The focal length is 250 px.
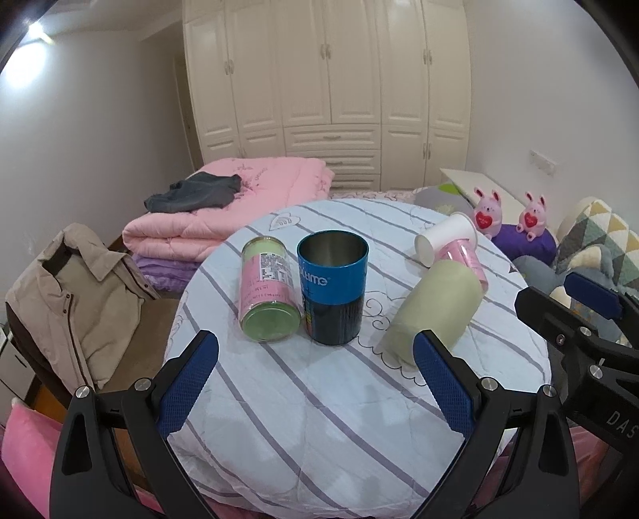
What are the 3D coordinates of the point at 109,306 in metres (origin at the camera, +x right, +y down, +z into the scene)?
(-0.679, 0.146, 0.596)

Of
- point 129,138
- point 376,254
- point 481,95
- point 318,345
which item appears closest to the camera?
point 318,345

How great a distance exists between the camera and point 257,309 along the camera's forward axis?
241 millimetres

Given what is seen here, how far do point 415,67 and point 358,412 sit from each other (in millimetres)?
2172

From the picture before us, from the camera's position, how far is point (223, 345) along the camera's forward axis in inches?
10.55

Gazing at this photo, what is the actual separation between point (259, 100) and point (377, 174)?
119.1cm

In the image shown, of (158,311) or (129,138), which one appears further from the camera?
(129,138)

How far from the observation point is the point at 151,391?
61 millimetres

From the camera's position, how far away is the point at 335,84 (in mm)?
1555

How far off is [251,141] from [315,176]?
0.994 m

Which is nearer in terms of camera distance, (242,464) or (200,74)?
(242,464)

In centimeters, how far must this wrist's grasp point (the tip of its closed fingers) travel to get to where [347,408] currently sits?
13.1

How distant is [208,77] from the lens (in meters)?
1.533

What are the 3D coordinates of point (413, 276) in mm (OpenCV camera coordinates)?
(146, 20, 344)

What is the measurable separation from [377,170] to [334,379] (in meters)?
2.033

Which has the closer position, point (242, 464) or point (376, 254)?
point (242, 464)

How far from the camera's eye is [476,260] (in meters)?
0.272

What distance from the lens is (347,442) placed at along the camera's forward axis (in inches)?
6.90

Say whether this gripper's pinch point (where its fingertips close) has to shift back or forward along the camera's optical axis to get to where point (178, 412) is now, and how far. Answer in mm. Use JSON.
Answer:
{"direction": "back", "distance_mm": 64}

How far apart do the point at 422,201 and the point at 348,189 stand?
95.9 centimetres

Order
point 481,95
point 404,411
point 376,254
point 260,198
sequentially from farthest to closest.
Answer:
point 481,95
point 260,198
point 376,254
point 404,411

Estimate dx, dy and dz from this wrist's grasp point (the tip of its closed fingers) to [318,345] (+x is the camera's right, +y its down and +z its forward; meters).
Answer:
(0.005, 0.058, 0.135)

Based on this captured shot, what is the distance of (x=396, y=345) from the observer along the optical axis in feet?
0.753

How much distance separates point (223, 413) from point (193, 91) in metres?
2.411

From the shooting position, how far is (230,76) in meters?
1.537

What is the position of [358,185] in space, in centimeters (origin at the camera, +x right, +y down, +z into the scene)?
(38.6, -68.1, 207.9)

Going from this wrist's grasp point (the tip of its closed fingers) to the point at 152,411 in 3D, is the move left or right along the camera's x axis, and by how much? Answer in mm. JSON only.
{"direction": "left", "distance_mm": 51}
